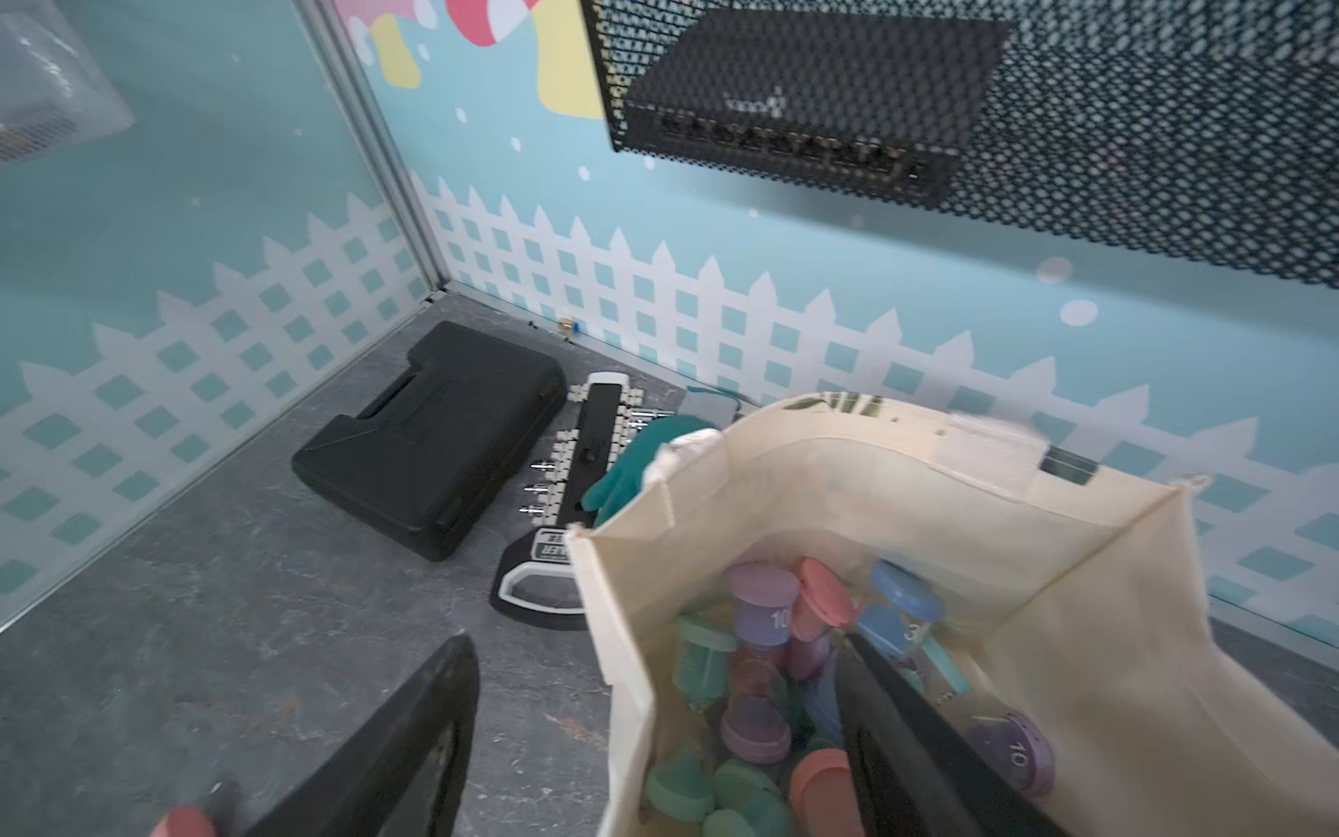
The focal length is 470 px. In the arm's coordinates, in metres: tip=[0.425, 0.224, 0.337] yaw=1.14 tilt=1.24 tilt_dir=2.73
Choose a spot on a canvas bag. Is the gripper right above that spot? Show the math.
Canvas bag: at (1062, 568)
Going straight down, the gripper lands at: (683, 834)
Gap right in the picture ≈ 0.201 m
Gap up in the picture ≈ 0.087 m
Picture right, in the arm's axes = (cos(yaw), sin(yaw)) = (cos(1.14), sin(1.14)) = (0.418, 0.909)
Picture up, in the arm's axes = (-sin(yaw), cos(yaw)) = (-0.909, 0.418)
Move = gap right × picture right + gap up × picture up = 0.201 × (0.418, 0.909) + 0.087 × (-0.909, 0.418) = (0.005, 0.219) m
Target = tip + move = (0.425, 0.224) + (0.005, 0.219) = (0.430, 0.443) m
Distance to move = √(0.005² + 0.219²) = 0.219 m
Lined up (within 0.02 m)? 0.219 ≥ 0.02, so no
